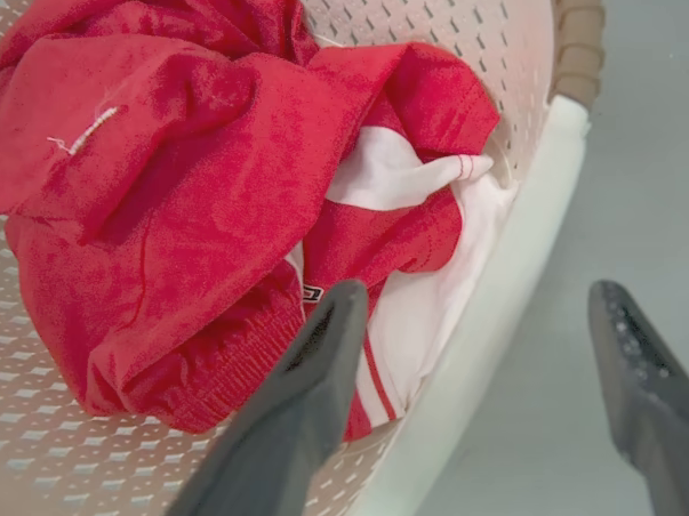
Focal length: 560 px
### Give a pixel on any clothes, and its distance along the optical axis in cm. Return JSON.
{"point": [160, 156], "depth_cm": 26.1}

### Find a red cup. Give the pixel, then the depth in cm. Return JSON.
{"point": null, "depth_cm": null}

